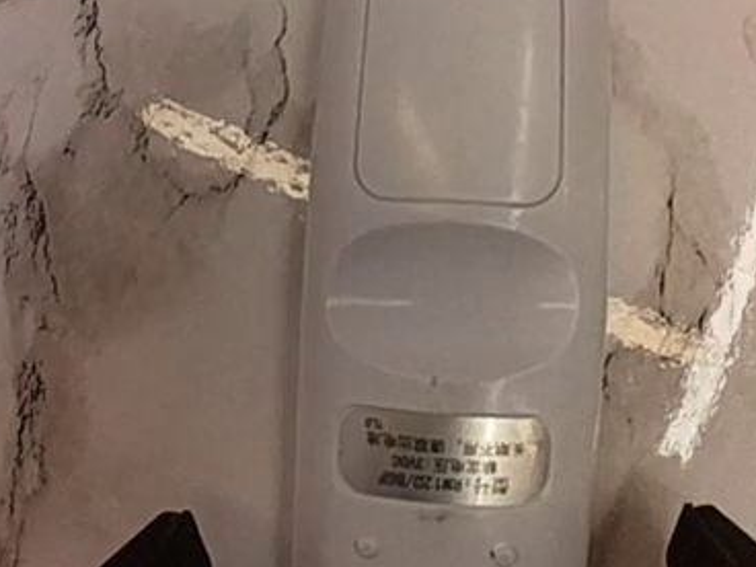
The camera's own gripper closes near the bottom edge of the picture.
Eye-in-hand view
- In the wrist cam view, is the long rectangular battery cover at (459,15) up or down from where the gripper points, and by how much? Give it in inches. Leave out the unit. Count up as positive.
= +2.8
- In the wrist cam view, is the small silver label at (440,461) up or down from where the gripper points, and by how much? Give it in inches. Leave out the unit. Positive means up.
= +0.8
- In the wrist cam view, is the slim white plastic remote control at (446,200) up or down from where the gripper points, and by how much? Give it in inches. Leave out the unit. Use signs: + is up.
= +1.9
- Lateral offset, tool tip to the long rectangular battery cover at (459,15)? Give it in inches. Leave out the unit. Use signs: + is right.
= +0.1
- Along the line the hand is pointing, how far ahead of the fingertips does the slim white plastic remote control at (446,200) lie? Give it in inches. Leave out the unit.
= 0.7
